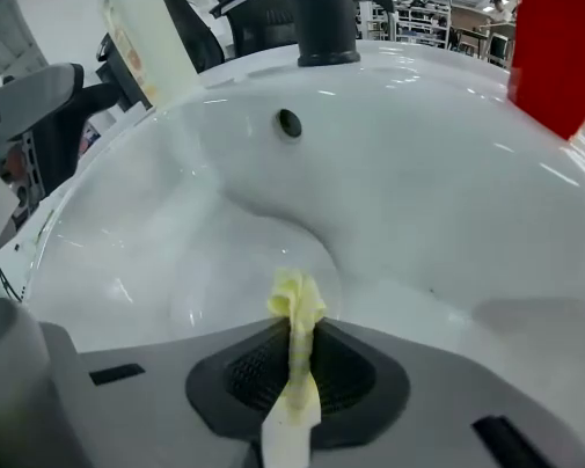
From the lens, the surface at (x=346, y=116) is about 3.1 inches away.
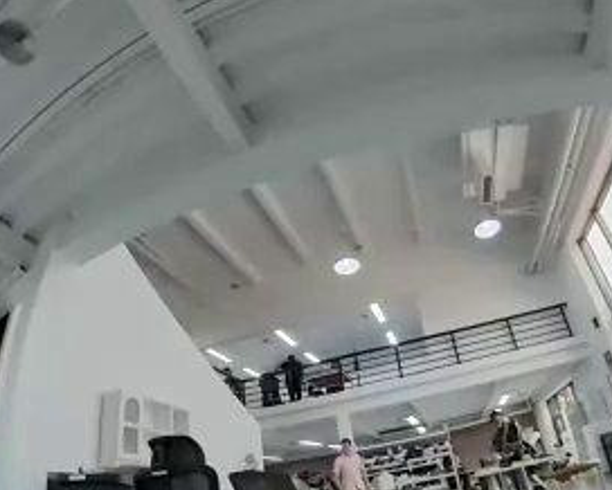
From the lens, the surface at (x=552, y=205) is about 196.5 inches away.
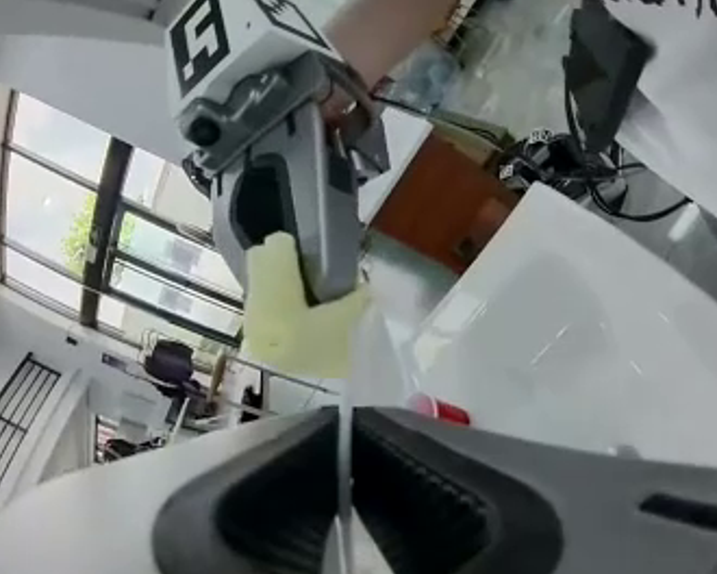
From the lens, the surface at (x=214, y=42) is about 5.4 inches away.
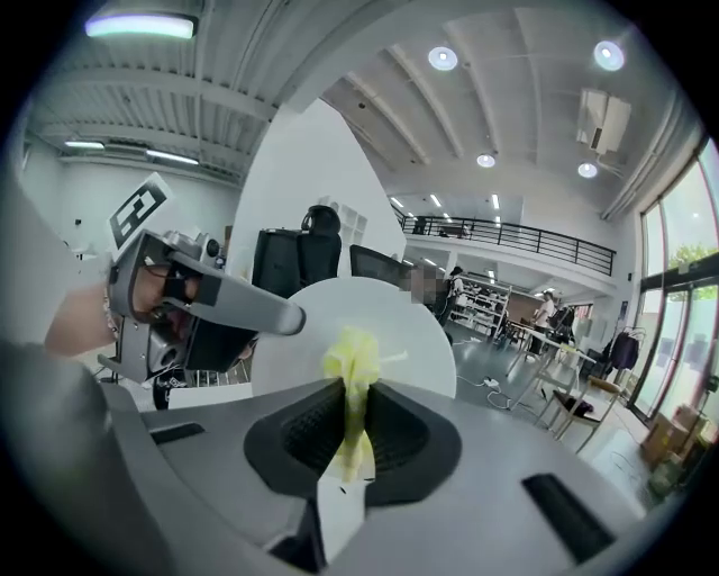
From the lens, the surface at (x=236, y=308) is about 3.9 inches away.
